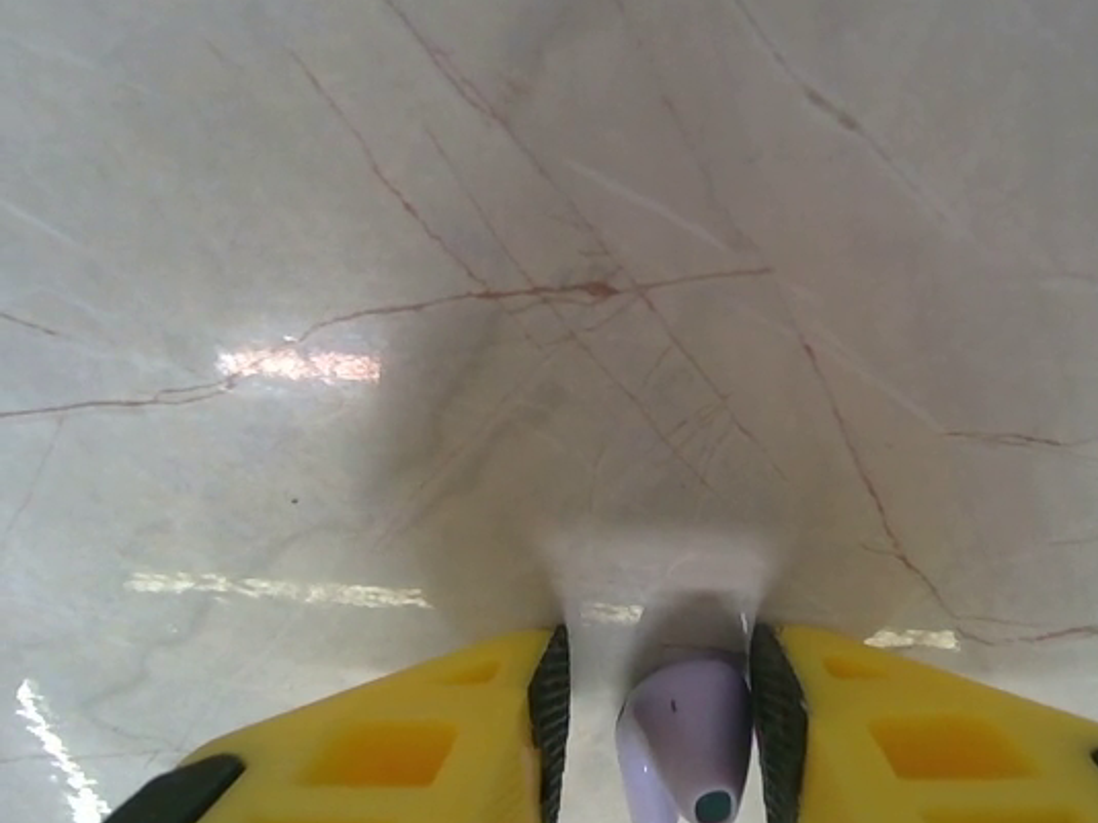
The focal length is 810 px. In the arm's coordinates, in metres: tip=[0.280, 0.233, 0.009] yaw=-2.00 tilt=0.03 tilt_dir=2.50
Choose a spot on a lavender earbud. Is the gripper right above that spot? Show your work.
Lavender earbud: at (688, 752)
Going straight down, the gripper lands at: (660, 668)
Offset right in the picture: about 0.003 m
Offset up in the picture: about -0.001 m
Picture right, in the arm's axes = (cos(yaw), sin(yaw)) = (cos(-2.00), sin(-2.00)) = (-0.416, -0.909)
Picture up, in the arm's axes = (-sin(yaw), cos(yaw)) = (0.909, -0.416)
Move = offset right * picture right + offset up * picture up = 0.003 * (-0.416, -0.909) + (-0.001) * (0.909, -0.416) = (-0.002, -0.002) m
Target = tip + move = (0.280, 0.233) + (-0.002, -0.002) = (0.278, 0.231) m
Distance to move = sqrt((-0.002)^2 + (-0.002)^2) = 0.003 m
Lined up (within 0.02 m)? 0.003 < 0.02, so yes
